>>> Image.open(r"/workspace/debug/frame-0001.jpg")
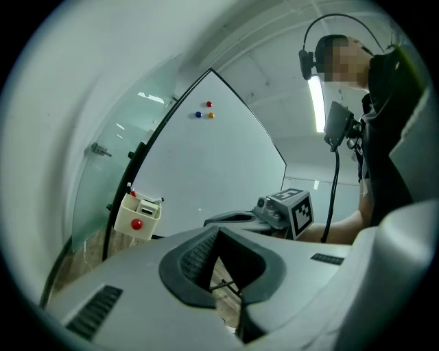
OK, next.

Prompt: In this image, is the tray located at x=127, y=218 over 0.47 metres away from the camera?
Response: No

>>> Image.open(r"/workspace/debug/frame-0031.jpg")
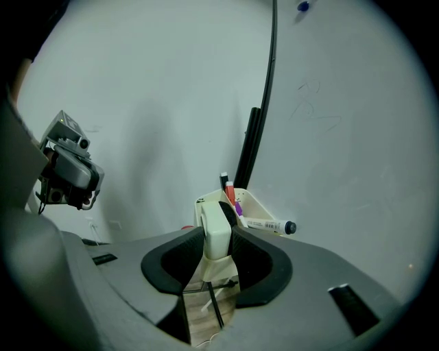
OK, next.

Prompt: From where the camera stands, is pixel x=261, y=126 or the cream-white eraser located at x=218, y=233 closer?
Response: cream-white eraser located at x=218, y=233

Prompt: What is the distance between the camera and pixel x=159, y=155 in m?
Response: 0.542

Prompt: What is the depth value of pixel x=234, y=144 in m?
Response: 0.674

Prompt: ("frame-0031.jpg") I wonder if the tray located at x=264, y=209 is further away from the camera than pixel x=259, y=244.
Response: Yes

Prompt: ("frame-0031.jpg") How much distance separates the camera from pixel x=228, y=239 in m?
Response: 0.101

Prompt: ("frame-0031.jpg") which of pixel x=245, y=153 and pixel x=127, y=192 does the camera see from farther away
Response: pixel x=127, y=192

